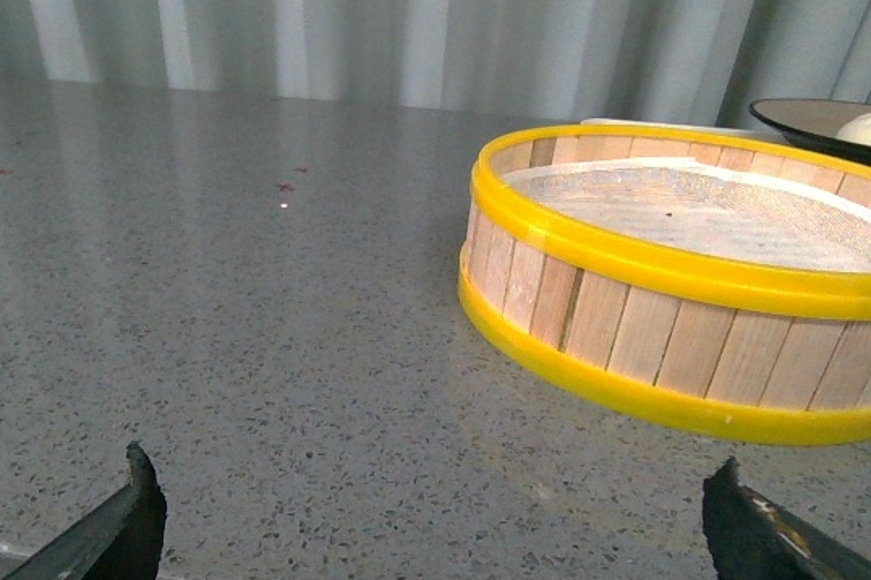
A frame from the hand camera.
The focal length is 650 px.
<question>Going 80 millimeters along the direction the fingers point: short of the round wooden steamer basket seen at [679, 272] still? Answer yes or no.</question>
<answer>Yes.</answer>
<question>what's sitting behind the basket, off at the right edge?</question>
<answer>a dark-rimmed plate or pan with something pale on it is behind the basket.</answer>
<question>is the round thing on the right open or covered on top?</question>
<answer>open on top</answer>
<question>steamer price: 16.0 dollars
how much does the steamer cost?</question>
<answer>the steamer costs 16.0 dollars.</answer>
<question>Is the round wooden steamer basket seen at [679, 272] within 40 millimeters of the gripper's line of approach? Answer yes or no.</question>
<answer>No.</answer>
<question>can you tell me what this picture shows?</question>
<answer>a round wooden steamer basket with yellow bands sits on a speckled grey surface, with a dark-rimmed dish behind it, a pale curtain-like backdrop and two dark gripper tips at the bottom.</answer>
